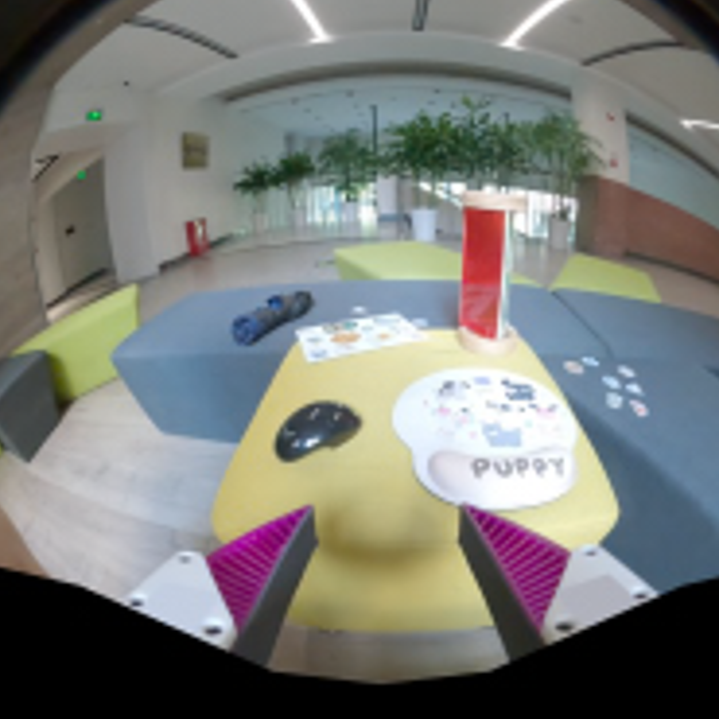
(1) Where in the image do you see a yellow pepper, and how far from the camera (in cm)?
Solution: I don't see any yellow pepper in this image.
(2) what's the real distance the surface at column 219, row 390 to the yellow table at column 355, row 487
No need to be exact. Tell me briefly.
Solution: Around 62 cm.
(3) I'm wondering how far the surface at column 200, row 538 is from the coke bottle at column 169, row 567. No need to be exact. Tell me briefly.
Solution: I can't spot any coke bottle.
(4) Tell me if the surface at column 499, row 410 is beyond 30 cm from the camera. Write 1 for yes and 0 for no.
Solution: 1
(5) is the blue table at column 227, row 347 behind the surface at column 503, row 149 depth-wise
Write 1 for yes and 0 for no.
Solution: 0
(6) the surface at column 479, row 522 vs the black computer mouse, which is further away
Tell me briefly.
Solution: The black computer mouse is the more distant one.
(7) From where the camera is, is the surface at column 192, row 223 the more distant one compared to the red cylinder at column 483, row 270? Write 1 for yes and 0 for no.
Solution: 1
